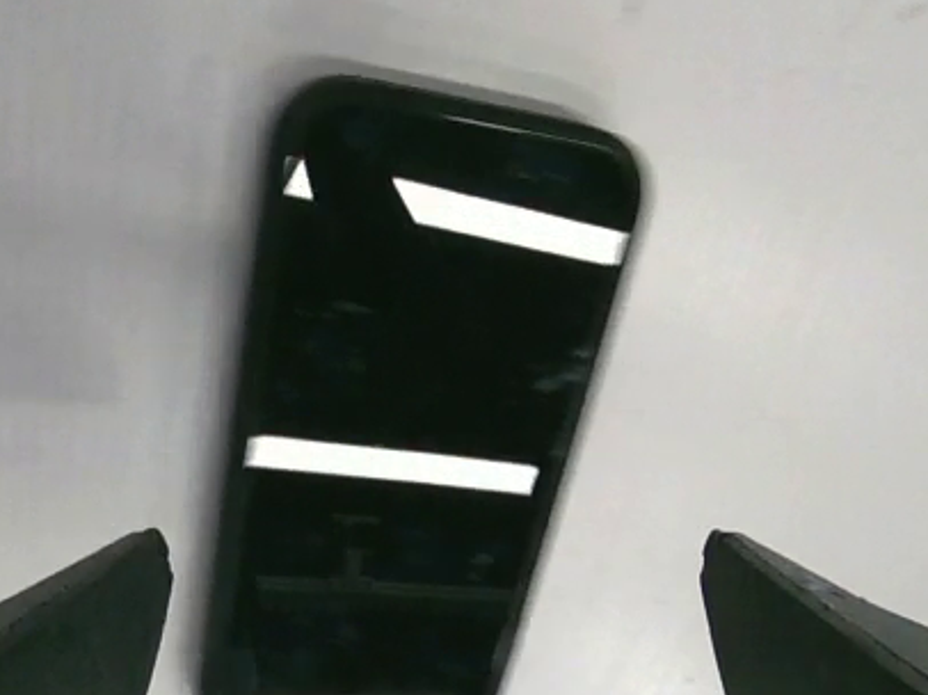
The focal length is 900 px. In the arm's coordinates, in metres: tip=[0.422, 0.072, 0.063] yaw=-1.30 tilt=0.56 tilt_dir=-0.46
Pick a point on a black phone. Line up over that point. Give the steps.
Black phone: at (419, 414)
Spot straight below the gripper: (359, 447)
Error right in the picture ≈ 0.013 m
Error up in the picture ≈ 0.006 m
Picture right, in the arm's axes = (cos(yaw), sin(yaw)) = (cos(-1.30), sin(-1.30)) = (0.267, -0.964)
Picture up, in the arm's axes = (-sin(yaw), cos(yaw)) = (0.964, 0.267)
Move = error right * picture right + error up * picture up = 0.013 * (0.267, -0.964) + 0.006 * (0.964, 0.267) = (0.009, -0.011) m
Target = tip + move = (0.422, 0.072) + (0.009, -0.011) = (0.431, 0.061) m
Distance to move = sqrt(0.009^2 + (-0.011)^2) = 0.014 m
Lined up to begin with (within 0.02 m)? 0.014 < 0.02, so yes
